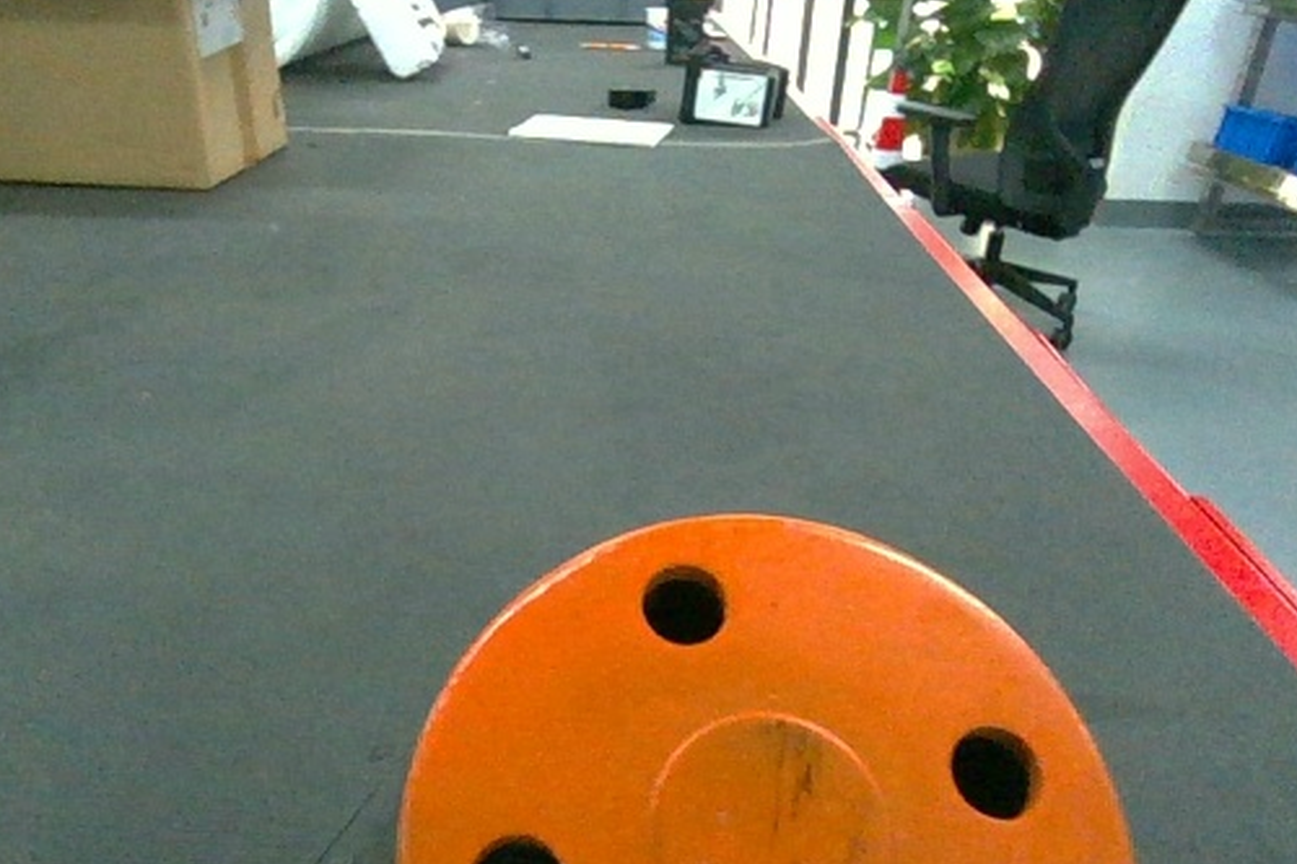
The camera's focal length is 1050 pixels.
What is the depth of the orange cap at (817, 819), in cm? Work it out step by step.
True size: about 4.6 cm
Edge pixels: (403, 819), (1121, 819)
Size in pixels = 1121 - 403 = 718 px
Depth = focal length * true size / size in pixels = 1050 * 4.6 / 718 = 6.7 cm
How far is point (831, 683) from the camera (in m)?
0.067
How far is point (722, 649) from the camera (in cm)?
6.8
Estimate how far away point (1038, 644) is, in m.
0.485
